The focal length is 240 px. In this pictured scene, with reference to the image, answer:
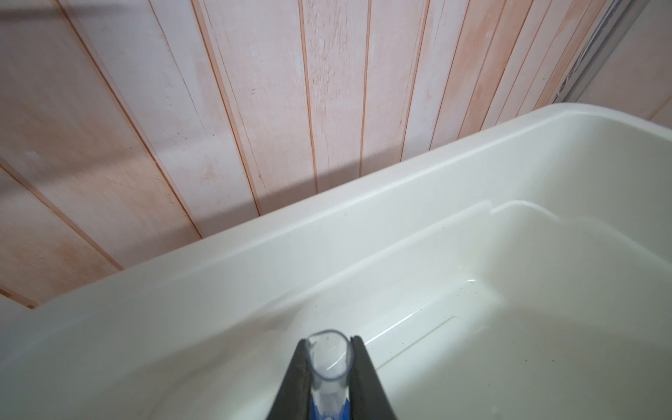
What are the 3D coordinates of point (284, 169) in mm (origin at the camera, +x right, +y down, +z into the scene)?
(-50, -48, 259)

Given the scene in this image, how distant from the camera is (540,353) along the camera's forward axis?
214mm

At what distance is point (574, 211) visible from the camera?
6.77 inches

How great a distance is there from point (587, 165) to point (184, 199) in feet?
1.03

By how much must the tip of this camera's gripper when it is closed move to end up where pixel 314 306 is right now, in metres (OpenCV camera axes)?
(-0.008, -0.002, 0.043)

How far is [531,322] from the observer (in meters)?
0.22

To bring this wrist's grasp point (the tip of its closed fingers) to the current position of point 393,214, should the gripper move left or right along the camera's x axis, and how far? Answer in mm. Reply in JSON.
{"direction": "right", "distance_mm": 34}

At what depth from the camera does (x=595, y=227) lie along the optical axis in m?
0.17

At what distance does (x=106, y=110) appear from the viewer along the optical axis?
0.516 ft

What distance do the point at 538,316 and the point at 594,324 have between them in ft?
0.12

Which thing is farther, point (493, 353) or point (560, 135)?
point (493, 353)

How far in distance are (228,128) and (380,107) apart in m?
0.18

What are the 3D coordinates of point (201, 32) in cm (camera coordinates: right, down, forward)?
(-8.7, -11.8, 16.1)

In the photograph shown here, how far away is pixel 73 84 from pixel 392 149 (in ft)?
1.03

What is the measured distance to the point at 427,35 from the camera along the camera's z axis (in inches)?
10.26

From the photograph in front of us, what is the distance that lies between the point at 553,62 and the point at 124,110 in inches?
25.91

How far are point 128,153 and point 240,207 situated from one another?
0.340 ft

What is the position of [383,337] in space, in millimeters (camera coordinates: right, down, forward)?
(51, 106, 221)

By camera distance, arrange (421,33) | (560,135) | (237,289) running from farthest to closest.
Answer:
(421,33), (560,135), (237,289)

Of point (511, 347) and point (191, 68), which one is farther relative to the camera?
point (511, 347)

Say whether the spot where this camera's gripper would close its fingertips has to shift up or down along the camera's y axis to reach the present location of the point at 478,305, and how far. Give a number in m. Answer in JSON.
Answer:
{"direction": "down", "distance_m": 0.035}

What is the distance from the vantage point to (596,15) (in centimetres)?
42.4

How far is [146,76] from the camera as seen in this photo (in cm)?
15.8

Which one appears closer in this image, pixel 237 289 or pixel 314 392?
pixel 314 392

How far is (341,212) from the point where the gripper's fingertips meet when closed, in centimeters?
5.3

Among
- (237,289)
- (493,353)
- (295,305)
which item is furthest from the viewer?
(493,353)

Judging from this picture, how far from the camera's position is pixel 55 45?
13.1cm
